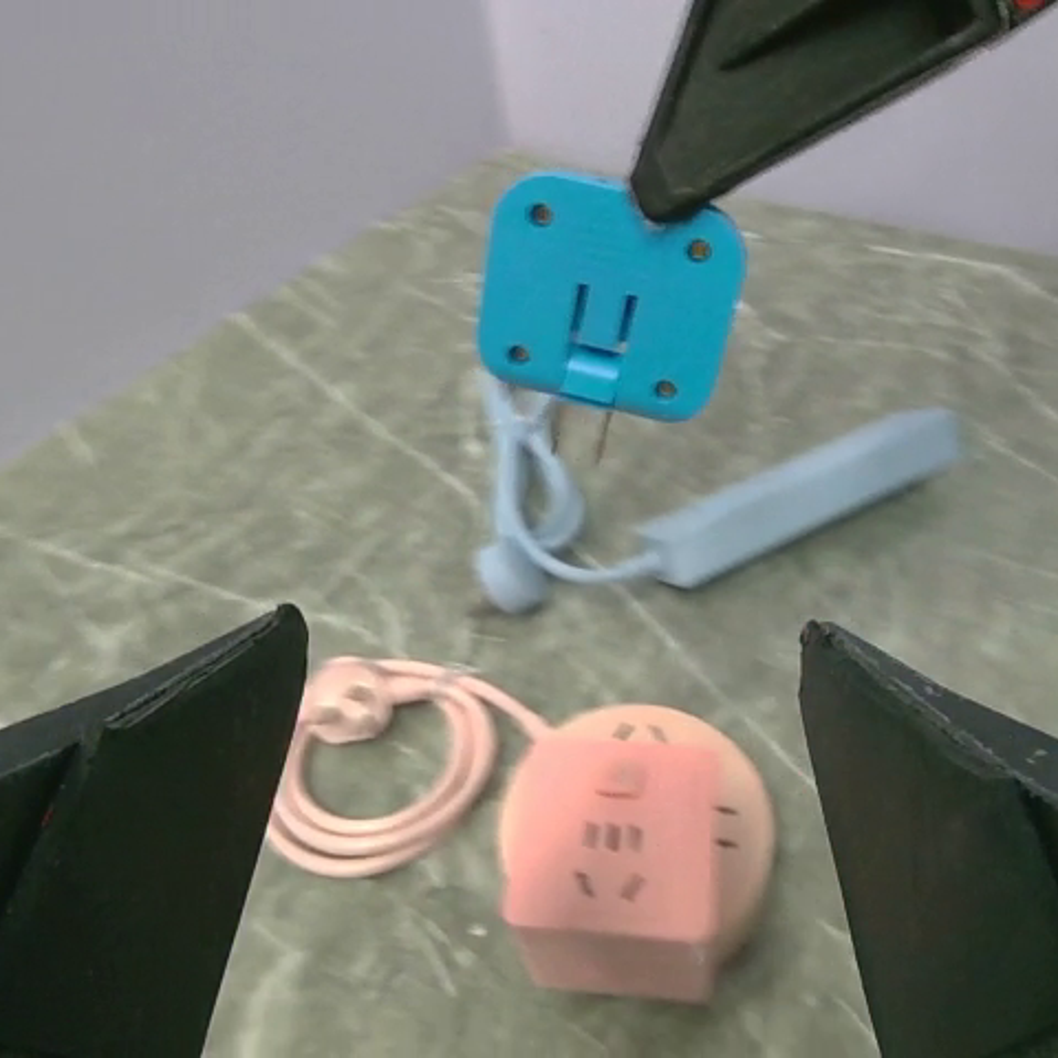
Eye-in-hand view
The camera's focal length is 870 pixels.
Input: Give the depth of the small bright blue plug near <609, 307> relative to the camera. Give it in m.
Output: ~0.216 metres.
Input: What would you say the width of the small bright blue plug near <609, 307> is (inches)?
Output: ~2.5 inches.
